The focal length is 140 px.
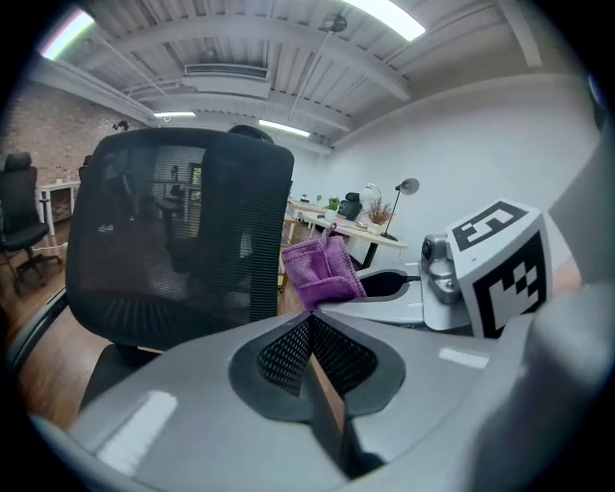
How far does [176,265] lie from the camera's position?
0.183 m

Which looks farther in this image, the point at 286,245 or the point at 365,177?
the point at 365,177

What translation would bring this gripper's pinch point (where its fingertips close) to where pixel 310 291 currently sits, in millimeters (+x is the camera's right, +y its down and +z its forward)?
(-5, -5, 27)

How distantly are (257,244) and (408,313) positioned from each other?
0.214m

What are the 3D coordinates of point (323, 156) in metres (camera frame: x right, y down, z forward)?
(0.485, -2.705, 4.186)

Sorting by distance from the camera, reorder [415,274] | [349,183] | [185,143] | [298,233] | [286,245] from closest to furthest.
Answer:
1. [415,274]
2. [185,143]
3. [286,245]
4. [349,183]
5. [298,233]

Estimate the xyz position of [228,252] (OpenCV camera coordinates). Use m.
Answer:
(-0.125, 0.017, 0.212)

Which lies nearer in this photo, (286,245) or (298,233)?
(286,245)

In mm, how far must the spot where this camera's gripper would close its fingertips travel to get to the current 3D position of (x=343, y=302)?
30

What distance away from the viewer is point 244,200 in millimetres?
224

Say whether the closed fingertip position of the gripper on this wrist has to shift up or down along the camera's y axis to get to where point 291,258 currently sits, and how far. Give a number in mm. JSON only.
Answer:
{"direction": "up", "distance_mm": 37}

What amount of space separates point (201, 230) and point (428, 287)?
289mm

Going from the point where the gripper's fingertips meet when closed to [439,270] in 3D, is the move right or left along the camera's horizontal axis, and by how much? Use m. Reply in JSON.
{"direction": "right", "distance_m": 0.090}

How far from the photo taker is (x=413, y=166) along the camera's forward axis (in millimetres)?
1471

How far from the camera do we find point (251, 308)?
0.216 metres

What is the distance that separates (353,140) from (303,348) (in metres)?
3.743

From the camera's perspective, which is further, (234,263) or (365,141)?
(365,141)

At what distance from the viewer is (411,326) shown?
74 millimetres

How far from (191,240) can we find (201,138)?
0.632 ft

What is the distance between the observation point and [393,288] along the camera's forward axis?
0.139 metres

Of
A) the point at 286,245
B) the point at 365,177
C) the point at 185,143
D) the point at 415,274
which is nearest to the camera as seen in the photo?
the point at 415,274

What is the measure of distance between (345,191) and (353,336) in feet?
10.514

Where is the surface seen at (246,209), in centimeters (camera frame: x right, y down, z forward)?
(-10.1, -5.4, 22.4)

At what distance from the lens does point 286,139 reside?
360.8cm

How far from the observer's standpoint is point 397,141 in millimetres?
1686

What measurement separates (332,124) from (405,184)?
2.787 meters

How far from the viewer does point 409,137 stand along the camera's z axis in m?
1.480
